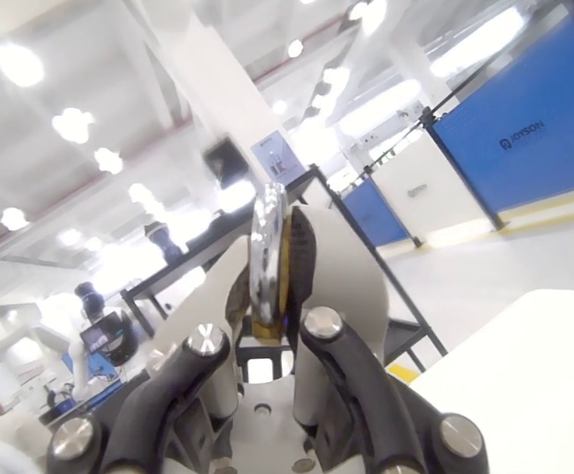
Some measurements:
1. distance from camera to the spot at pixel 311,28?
493 cm
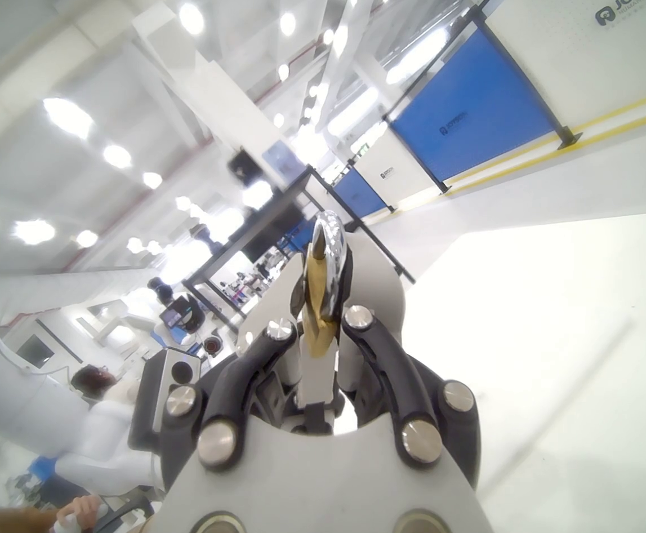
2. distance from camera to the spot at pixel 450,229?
237 cm
